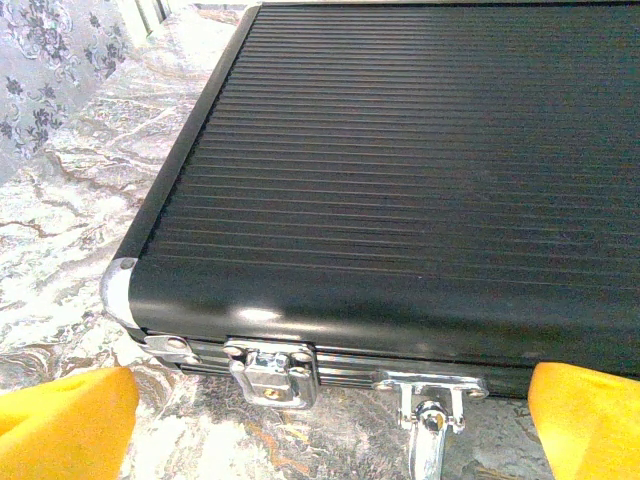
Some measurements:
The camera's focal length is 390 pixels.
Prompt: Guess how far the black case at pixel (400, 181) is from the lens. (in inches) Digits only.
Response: 5.1

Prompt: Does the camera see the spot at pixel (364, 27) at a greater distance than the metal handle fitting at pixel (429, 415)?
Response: yep

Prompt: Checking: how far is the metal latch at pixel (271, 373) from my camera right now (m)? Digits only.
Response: 0.115

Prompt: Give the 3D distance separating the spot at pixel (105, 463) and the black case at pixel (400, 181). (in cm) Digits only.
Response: 10.8

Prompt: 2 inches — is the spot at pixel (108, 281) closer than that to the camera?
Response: nope

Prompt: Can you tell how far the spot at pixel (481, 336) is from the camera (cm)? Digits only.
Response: 10.1

